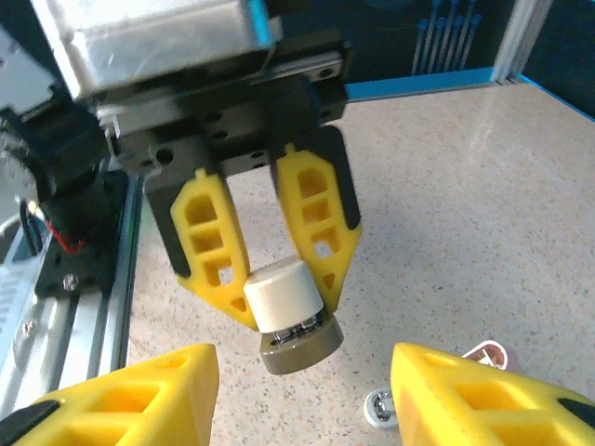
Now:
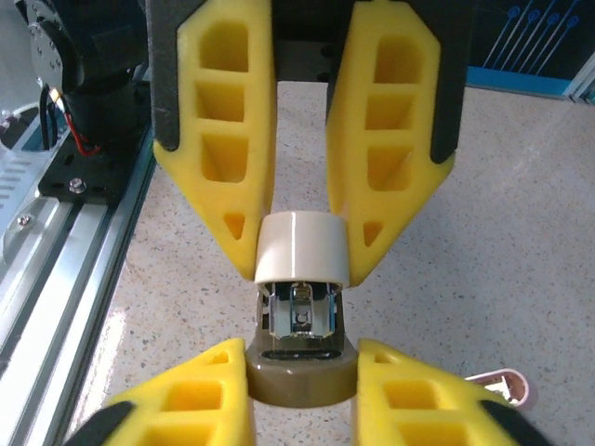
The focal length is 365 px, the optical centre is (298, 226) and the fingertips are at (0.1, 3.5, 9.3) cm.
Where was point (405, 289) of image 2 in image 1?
[389, 295]
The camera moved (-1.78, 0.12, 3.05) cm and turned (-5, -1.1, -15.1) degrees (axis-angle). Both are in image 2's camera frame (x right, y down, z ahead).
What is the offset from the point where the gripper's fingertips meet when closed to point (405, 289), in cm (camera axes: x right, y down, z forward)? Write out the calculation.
Match in image 1: (389, 295)
Lens distortion: small
Without the rotation = (389, 295) rotated by (5, 1.1, 15.1) degrees = (378, 285)
Shift in x = 378 - 405 = -27 px
Pixels from centre = 378 - 298 = 80 px
Depth = (focal length * move right - pixels from centre * move ahead) / shift = (365 * (-1.78) - 80 * 3.05) / (-27) = (-649.7 - 244) / (-27) = -893.7 / (-27) = 33.1 cm
Right of the camera = (x - centre x) * depth / focal length = (405 - 298) * 33.1 / 365 = 9.7 cm
Down from the camera = (y - centre y) * depth / focal length = (289 - 226) * 33.1 / 365 = 5.7 cm
From the fingertips = (right, down, depth) - fingertips = (9.7, 5.7, 33.1) - (0.1, 3.5, 9.3) = (9.6, 2.2, 23.8) cm
Between the fingers? no
